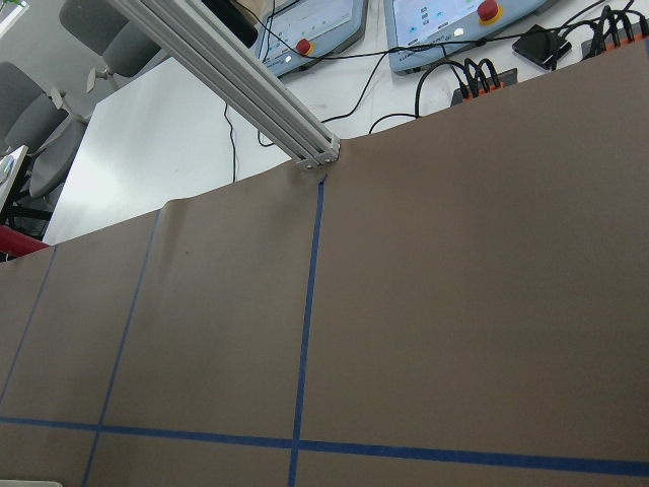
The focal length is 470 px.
For this photo, is point [62, 137] or point [430, 208] closer to the camera? -> Point [430, 208]
What is the true 3D distance from point [591, 219] to point [62, 137]? Report lengths in cm. Round it. -> Roughly 301 centimetres
distance from camera to point [591, 219]? Report lengths in cm. Round it. -> Roughly 43 centimetres
